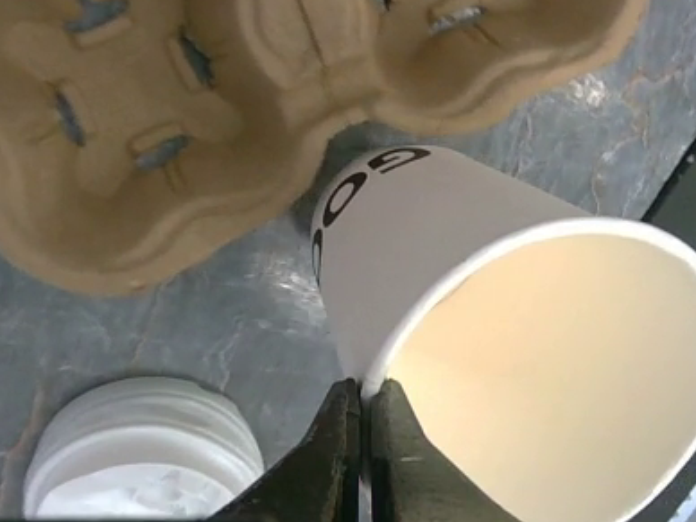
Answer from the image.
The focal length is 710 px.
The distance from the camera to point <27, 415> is 10.5 inches.
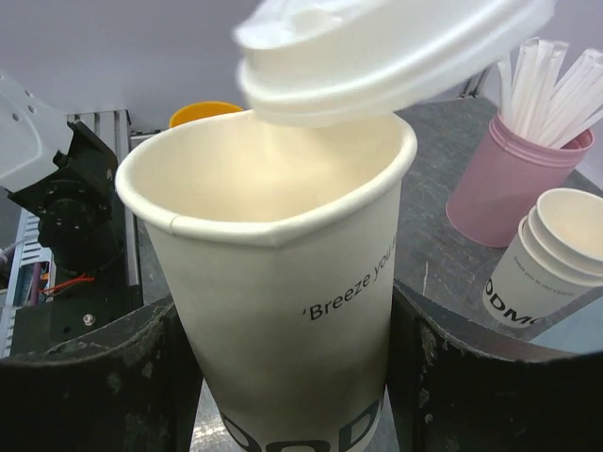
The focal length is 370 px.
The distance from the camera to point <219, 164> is 5.0 inches.
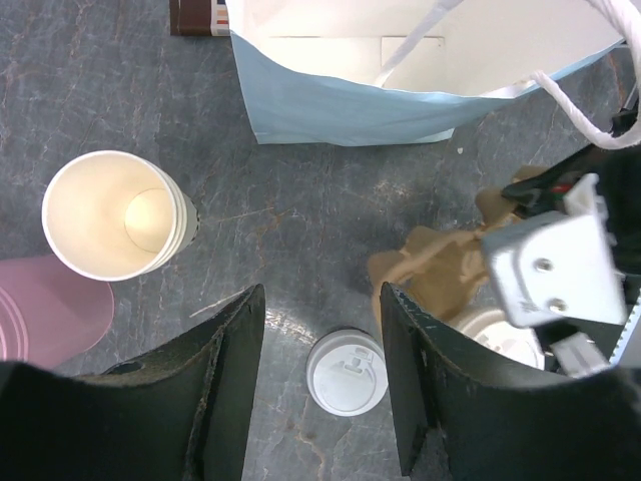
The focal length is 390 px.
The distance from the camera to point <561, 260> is 6.2 inches.
